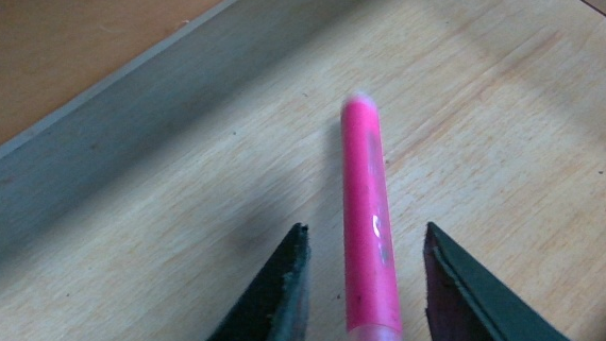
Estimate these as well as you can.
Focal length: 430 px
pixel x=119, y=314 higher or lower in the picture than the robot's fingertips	Lower.
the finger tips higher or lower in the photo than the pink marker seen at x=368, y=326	Higher.
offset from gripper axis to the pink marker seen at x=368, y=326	0.7 centimetres to the right, then 4.6 centimetres down.
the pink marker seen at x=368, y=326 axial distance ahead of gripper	1.4 centimetres.
